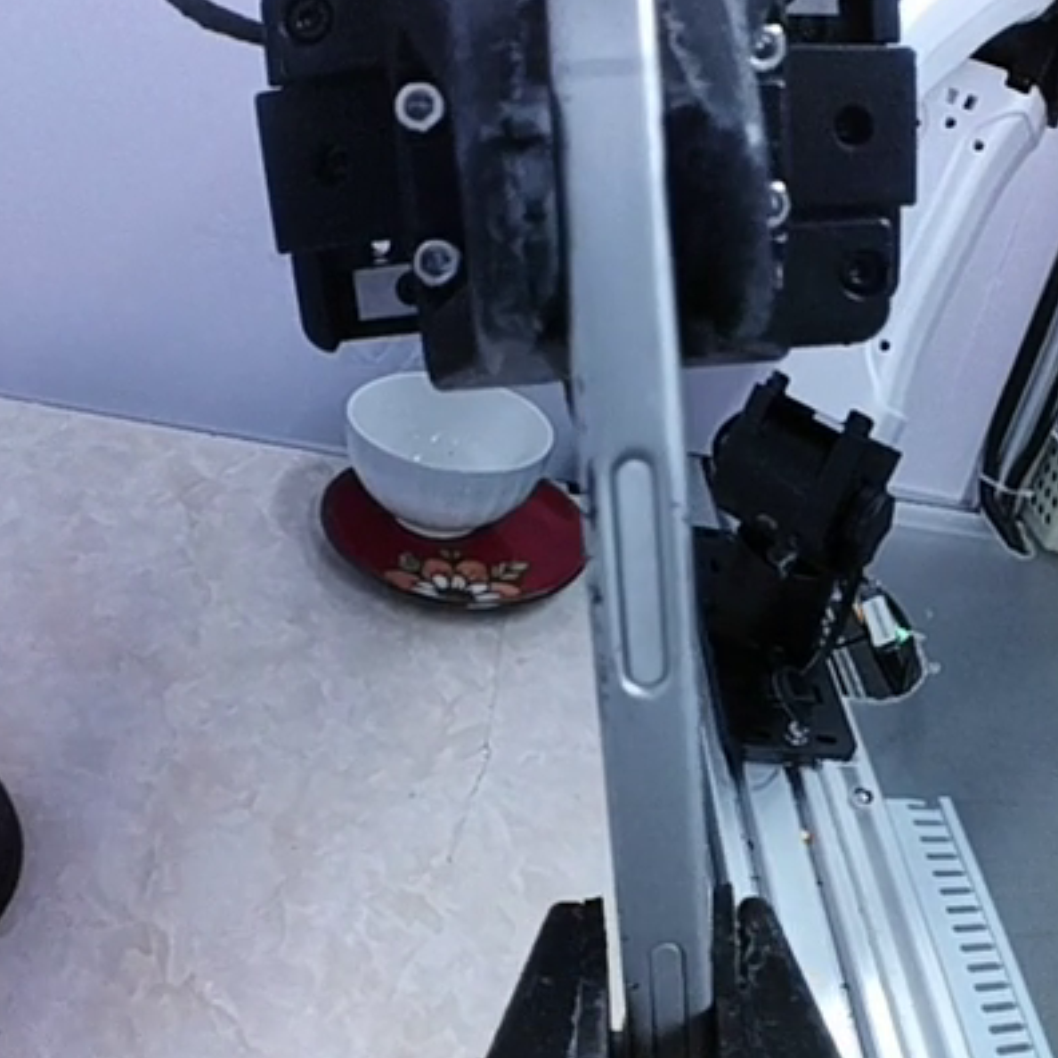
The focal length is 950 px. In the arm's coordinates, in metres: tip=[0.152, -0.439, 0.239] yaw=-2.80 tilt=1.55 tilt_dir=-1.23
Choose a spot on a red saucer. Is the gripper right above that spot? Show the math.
Red saucer: pixel (516, 562)
Going straight down, the gripper lands: below the picture
Offset right in the picture: about -0.029 m
Offset up in the picture: about 0.395 m
Picture right, in the arm's axes = (cos(yaw), sin(yaw)) = (cos(-2.80), sin(-2.80)) = (-0.942, -0.335)
Picture up, in the arm's axes = (-sin(yaw), cos(yaw)) = (0.335, -0.942)
Move = offset right * picture right + offset up * picture up = -0.029 * (-0.942, -0.335) + 0.395 * (0.335, -0.942) = (0.160, -0.362) m
Target = tip + move = (0.152, -0.439) + (0.160, -0.362) = (0.312, -0.801) m
Distance to move = sqrt(0.160^2 + (-0.362)^2) = 0.396 m
Lined up (within 0.02 m)? 0.396 >= 0.02, so no
